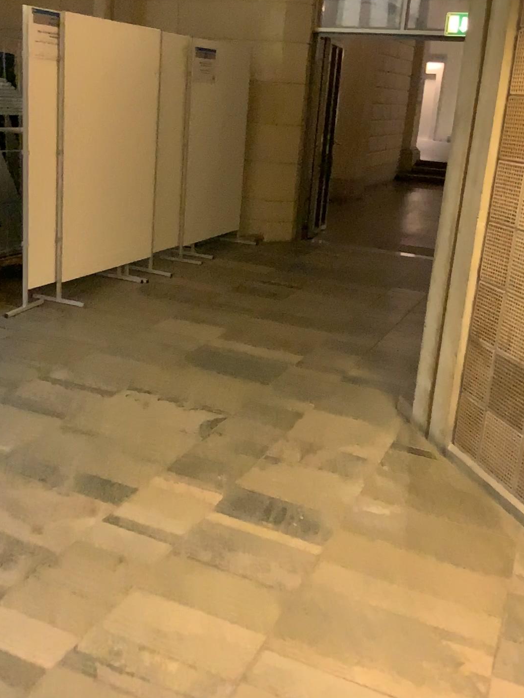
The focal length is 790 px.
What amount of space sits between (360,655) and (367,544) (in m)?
0.58

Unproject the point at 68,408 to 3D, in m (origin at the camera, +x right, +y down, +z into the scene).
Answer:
(-0.92, 0.28, 3.71)

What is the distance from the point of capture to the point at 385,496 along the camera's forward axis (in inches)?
126

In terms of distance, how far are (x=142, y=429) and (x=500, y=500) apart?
1.54 metres

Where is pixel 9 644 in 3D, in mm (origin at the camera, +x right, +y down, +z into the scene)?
(-691, 804, 2179)

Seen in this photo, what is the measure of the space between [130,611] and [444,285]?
2.01 metres

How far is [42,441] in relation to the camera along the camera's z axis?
3360mm

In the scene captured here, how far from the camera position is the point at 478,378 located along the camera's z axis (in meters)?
3.41

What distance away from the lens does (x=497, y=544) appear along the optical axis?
115 inches

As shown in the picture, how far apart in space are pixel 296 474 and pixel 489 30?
6.47ft

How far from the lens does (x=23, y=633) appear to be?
223 cm

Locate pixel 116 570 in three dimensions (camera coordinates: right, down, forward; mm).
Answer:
(-468, 708, 2559)

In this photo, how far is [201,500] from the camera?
3.02 meters

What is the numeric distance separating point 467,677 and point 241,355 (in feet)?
8.56

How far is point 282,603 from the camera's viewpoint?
97.9 inches

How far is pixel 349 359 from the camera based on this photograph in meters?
4.74

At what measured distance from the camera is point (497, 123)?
10.5 ft
